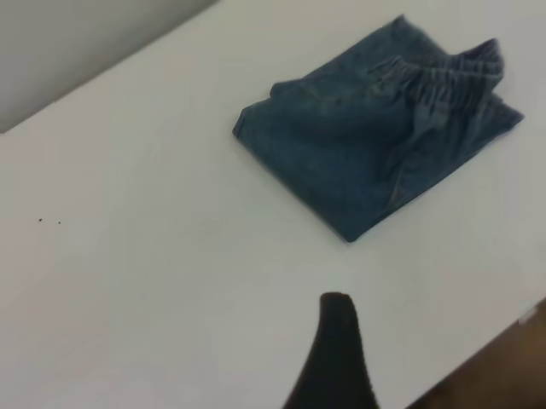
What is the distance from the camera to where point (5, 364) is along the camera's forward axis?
1.874 feet

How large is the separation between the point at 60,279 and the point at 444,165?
18.25 inches

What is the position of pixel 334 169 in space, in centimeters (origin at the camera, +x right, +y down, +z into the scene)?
(6.6, -4.8, 61.7)

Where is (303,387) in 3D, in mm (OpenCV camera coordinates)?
(4, 29, 86)

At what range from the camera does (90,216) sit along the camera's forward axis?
63.8 centimetres

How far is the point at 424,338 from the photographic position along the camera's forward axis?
0.561 m

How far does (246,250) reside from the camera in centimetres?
61.3

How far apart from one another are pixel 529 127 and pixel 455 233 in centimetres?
17.1

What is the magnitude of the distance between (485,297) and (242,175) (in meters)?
0.313

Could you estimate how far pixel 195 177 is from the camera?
65.2cm

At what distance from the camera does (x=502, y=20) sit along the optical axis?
2.330ft

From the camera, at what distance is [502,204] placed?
0.610 meters

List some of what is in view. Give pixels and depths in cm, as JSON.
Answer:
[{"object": "pants", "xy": [367, 145], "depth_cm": 62.7}]

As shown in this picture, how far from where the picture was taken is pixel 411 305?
1.889 ft

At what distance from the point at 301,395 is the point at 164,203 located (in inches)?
22.69
